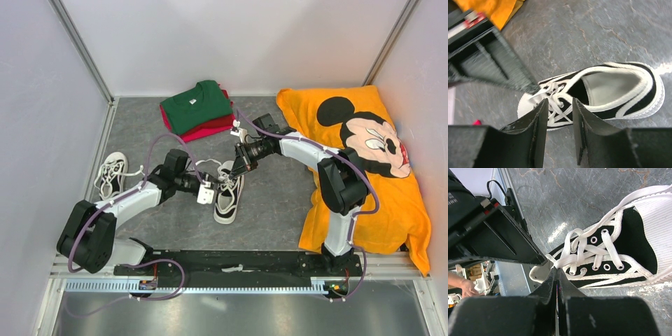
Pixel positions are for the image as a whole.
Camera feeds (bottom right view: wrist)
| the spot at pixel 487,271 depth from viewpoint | 94.0 cm |
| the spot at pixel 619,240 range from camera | 15.3 cm |
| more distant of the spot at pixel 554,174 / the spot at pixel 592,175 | the spot at pixel 554,174 |
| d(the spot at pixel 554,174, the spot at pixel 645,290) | 27.6 cm |
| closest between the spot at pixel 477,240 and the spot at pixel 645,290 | the spot at pixel 477,240 |
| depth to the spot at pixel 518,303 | 3.3 cm |
